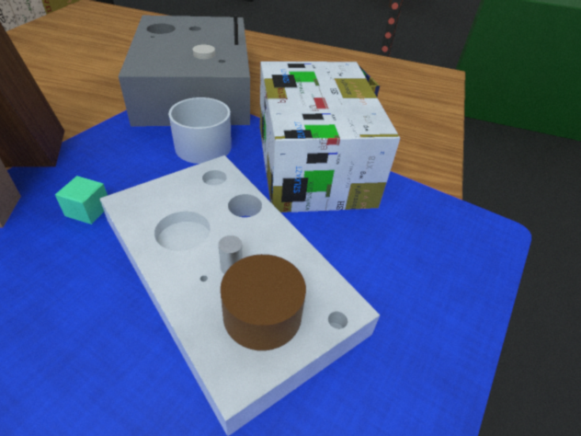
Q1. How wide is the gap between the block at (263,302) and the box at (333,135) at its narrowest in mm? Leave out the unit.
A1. 9

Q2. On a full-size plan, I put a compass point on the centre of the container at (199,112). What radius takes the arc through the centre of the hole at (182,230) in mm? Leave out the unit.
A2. 156

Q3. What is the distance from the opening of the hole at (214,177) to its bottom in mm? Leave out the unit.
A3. 11

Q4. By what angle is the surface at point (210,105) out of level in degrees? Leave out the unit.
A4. 89

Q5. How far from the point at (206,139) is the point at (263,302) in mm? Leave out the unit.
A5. 224

